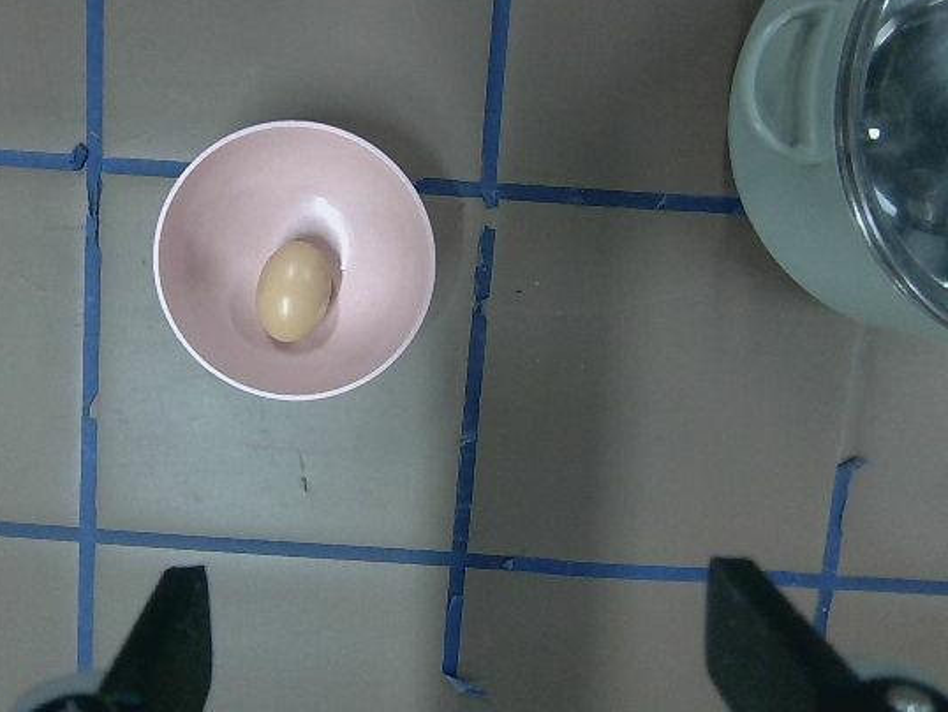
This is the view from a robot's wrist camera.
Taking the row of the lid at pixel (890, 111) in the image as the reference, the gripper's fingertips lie below it.
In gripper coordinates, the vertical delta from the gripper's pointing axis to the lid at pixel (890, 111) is 12.5 cm up.
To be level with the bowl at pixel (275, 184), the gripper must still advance 33.4 cm.
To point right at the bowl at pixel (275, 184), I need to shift 8.0 cm left and 8.7 cm up.
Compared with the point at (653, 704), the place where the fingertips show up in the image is higher.
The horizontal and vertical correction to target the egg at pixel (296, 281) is 6.5 cm left and 3.1 cm up.
